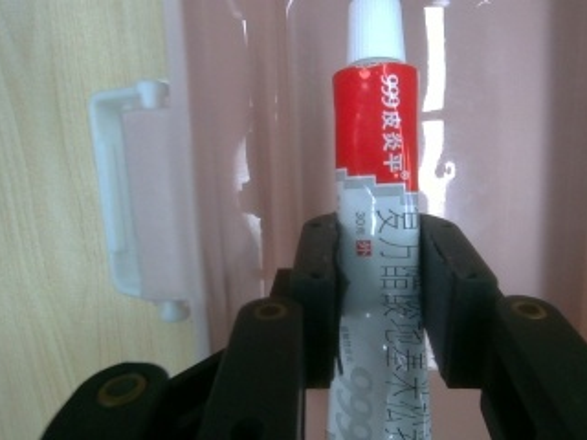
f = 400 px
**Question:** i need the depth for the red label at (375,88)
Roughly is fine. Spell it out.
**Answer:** Eight centimetres

